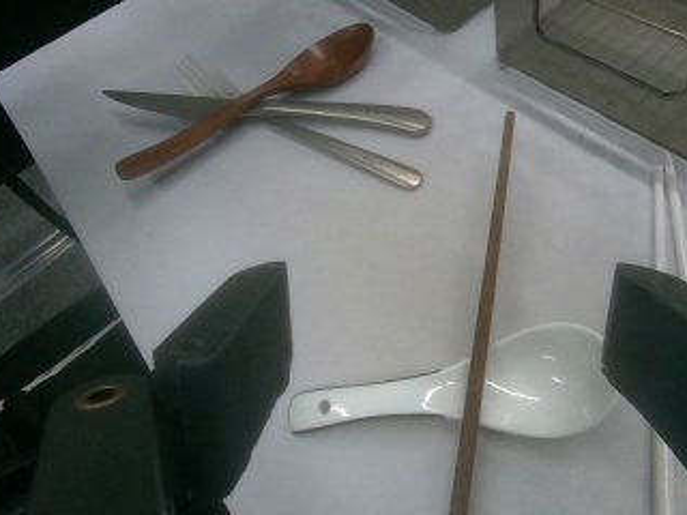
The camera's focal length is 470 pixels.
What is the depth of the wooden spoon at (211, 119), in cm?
29.1
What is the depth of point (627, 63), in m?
0.216
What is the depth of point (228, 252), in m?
0.256
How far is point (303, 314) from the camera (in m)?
0.229
